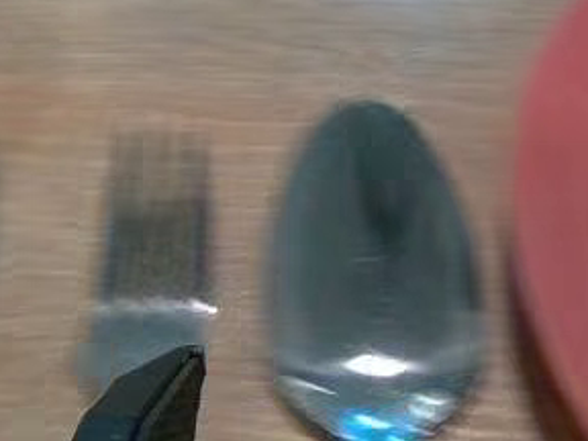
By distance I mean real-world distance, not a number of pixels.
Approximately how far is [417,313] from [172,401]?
6.0cm

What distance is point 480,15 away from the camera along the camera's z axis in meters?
0.197

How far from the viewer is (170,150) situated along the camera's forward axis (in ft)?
0.583

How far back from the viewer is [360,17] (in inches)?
7.89

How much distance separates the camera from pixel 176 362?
95 mm

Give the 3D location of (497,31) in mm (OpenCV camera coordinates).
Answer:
(47, -44, 192)

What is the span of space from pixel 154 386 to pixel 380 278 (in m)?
0.060

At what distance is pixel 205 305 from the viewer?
153 millimetres

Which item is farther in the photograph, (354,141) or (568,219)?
(354,141)

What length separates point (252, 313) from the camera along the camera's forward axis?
15.1 centimetres

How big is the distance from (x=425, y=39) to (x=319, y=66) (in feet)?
0.085

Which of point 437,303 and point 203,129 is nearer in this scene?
point 437,303

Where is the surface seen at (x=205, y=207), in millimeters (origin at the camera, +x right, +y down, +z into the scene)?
(-18, -3, 167)

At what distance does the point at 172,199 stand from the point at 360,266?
0.047 m

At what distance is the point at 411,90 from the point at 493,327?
0.228 feet

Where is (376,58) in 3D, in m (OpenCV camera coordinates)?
(0.019, -0.037, 0.191)

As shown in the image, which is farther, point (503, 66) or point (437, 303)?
point (503, 66)

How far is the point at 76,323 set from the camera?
153 mm

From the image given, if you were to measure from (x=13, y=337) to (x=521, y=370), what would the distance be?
9.1cm

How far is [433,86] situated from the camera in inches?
7.22

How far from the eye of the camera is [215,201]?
0.553 feet
